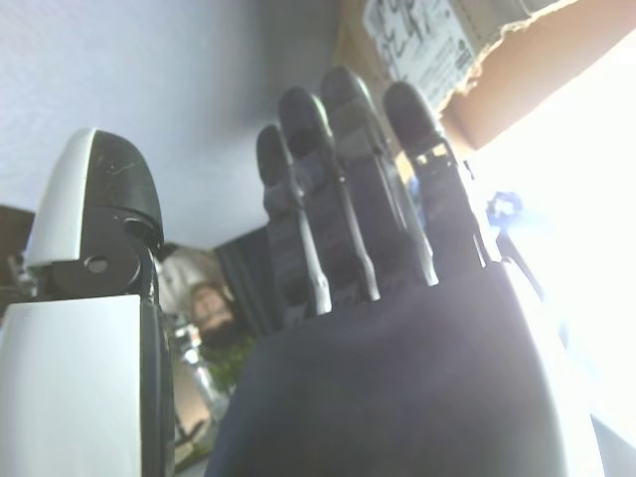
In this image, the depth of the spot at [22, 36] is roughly 176 mm.
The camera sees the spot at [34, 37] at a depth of 181 mm.
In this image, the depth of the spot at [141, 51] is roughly 224 mm.
